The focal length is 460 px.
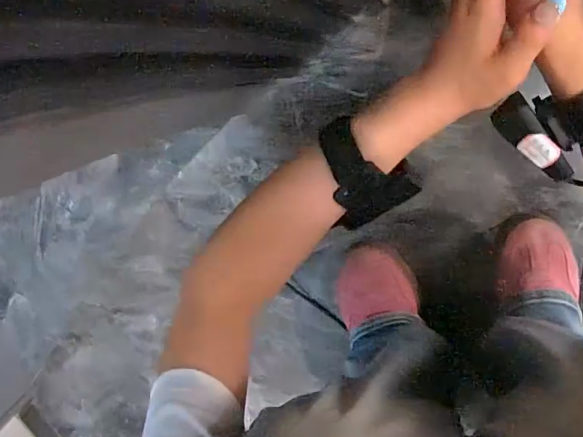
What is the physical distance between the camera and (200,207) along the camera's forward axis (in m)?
0.627

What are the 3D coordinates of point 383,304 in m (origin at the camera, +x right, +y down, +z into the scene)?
(0.102, 0.098, 0.513)

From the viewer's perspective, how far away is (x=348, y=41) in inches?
19.34

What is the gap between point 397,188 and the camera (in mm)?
346

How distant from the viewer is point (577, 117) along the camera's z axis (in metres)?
0.248

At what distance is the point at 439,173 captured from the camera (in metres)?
0.491

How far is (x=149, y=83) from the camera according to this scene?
595 millimetres

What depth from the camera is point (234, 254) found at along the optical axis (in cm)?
30.2

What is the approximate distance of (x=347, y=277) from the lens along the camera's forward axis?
54.4 centimetres

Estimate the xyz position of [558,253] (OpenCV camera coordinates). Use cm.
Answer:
(28.7, 4.1, 44.0)

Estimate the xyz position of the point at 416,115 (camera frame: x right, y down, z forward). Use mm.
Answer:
(80, -67, 289)

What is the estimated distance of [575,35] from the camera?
0.222m
